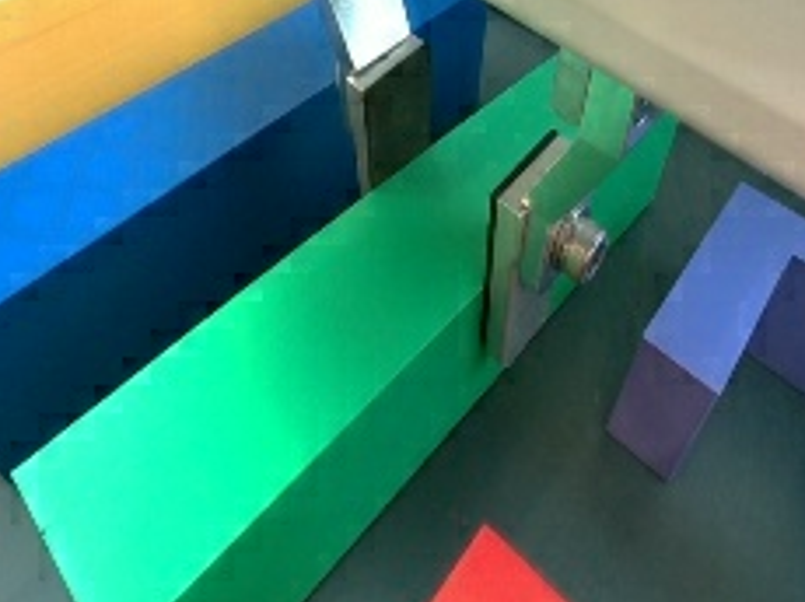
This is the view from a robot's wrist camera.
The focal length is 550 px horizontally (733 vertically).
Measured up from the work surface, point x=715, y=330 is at 0.030 meters.
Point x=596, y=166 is 0.055 meters above the work surface.
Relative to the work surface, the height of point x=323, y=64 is 0.037 meters.
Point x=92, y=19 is 0.042 meters above the work surface.
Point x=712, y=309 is 0.030 meters above the work surface.
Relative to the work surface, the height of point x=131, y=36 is 0.035 meters.
